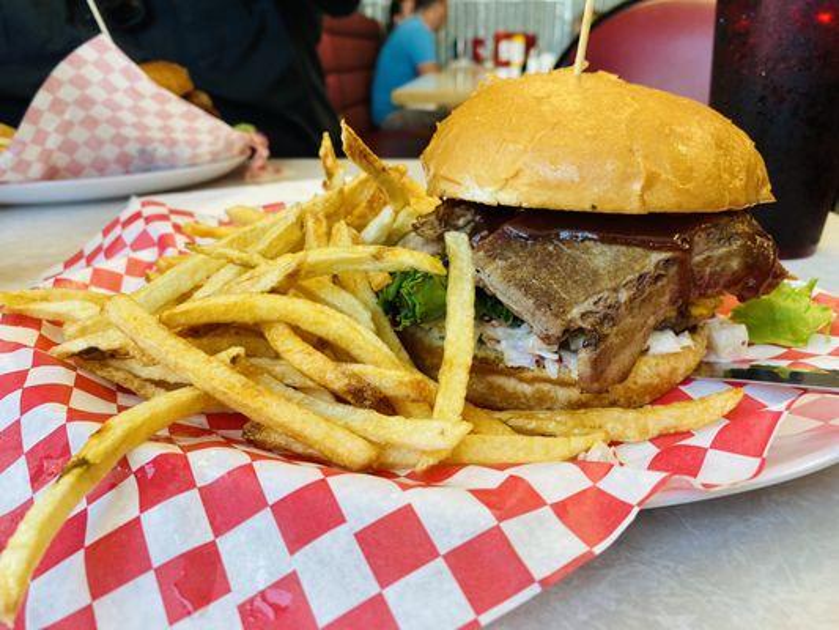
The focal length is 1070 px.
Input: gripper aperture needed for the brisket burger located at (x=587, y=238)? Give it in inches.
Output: Approximately 4.5 in
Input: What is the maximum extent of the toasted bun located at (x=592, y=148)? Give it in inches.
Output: Approximately 4.3 in
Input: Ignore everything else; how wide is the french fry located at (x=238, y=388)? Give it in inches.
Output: Approximately 0.3 in
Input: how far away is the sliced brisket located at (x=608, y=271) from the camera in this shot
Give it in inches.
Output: Approximately 13.4 in
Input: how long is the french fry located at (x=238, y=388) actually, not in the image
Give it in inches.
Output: Approximately 3.4 in
